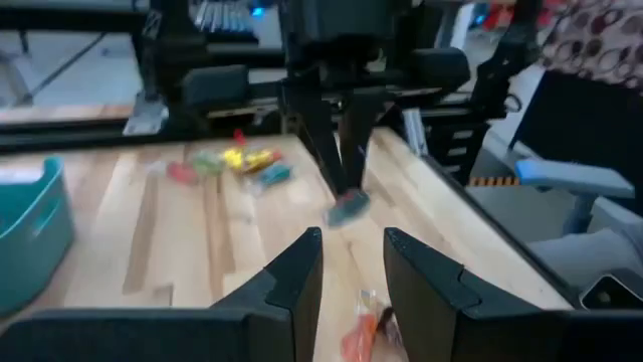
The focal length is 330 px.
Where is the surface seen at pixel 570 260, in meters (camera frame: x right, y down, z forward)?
(0.514, 0.161, 0.673)

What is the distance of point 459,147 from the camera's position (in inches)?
26.78

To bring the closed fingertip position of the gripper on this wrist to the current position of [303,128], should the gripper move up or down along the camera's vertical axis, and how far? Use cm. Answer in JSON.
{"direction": "up", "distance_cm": 5.5}

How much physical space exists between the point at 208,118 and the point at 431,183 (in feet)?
1.137

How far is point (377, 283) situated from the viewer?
0.318 m

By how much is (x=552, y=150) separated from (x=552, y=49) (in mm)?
644

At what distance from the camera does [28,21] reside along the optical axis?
675 mm

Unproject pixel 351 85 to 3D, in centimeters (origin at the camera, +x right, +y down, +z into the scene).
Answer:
(1.7, -6.4, 21.2)

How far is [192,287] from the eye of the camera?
11.73 inches

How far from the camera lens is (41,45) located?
11.532ft

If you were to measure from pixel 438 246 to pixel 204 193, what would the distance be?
289mm

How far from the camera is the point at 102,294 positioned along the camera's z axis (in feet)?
0.933

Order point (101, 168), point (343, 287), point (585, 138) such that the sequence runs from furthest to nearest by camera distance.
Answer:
1. point (585, 138)
2. point (101, 168)
3. point (343, 287)

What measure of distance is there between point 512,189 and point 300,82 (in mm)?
2111

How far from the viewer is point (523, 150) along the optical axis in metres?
2.240

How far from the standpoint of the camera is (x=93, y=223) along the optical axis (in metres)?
0.353

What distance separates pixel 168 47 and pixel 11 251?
300 millimetres

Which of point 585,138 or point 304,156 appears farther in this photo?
point 585,138

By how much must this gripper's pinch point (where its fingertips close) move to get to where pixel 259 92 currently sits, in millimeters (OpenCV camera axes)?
(-53, -80, 106)

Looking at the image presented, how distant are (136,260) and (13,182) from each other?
147 mm

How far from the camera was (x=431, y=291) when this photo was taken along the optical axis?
0.225 feet

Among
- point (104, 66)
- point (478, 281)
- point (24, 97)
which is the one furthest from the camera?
point (104, 66)

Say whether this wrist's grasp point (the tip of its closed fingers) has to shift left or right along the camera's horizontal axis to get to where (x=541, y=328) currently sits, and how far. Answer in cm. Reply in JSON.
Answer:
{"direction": "right", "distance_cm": 1.6}

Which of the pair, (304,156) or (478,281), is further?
(304,156)

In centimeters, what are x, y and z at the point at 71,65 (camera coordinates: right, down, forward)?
(-247.4, -115.7, 315.3)

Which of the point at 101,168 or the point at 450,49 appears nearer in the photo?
the point at 450,49

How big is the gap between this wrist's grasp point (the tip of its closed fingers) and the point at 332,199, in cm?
31.1
